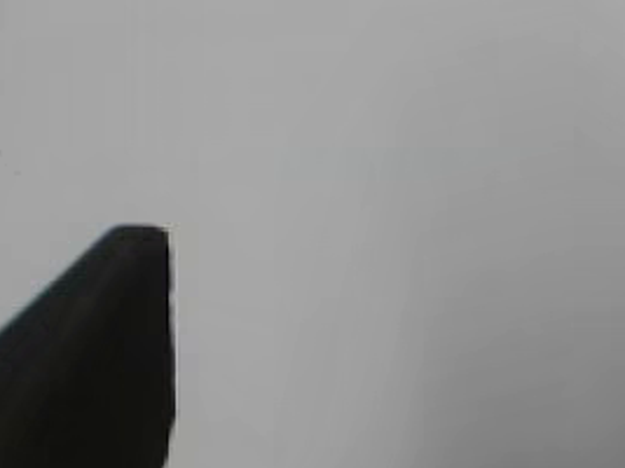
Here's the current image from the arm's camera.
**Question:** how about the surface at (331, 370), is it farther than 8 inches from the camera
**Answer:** yes

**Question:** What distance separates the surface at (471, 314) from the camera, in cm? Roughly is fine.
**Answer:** The camera is 37 centimeters from the surface at (471, 314).

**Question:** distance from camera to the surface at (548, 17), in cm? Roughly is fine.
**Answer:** About 42 centimeters from the camera.

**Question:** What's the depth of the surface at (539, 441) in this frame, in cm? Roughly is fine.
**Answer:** The surface at (539, 441) sits about 35 centimeters away.

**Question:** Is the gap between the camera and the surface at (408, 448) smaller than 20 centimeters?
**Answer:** no

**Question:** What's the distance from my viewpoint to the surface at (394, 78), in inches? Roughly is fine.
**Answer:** The surface at (394, 78) sits about 16 inches away.

